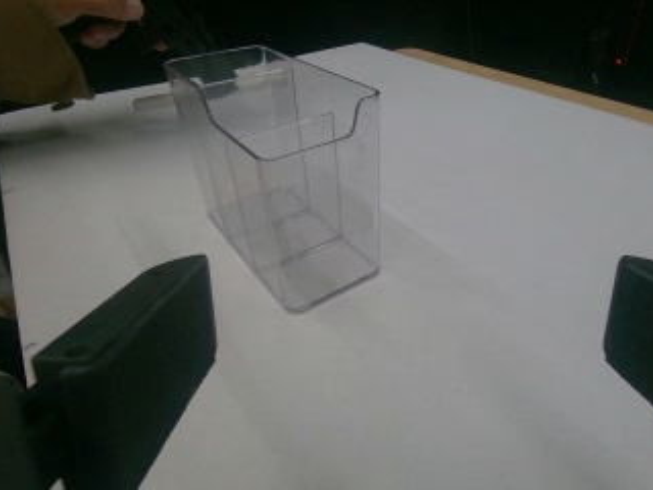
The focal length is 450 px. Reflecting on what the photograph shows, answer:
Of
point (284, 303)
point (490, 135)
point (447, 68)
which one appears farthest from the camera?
point (447, 68)

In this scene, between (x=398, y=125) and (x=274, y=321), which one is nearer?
(x=274, y=321)

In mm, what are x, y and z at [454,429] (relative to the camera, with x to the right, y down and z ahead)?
(50, 73, 171)

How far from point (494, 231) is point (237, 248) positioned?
0.161 meters

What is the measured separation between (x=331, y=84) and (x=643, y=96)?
7.151 ft

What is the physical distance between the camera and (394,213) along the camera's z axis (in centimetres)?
30.2

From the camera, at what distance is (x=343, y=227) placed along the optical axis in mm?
218

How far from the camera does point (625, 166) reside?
335 millimetres

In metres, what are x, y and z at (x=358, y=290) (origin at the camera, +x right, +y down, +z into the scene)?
(0.018, 0.025, 0.242)

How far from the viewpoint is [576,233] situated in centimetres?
26.9

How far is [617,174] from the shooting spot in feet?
1.071

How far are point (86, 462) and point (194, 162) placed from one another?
0.235m

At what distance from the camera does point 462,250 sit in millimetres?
264

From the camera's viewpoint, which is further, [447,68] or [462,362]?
[447,68]

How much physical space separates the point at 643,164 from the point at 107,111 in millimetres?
534

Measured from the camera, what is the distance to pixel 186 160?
393 mm

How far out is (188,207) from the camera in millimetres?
328
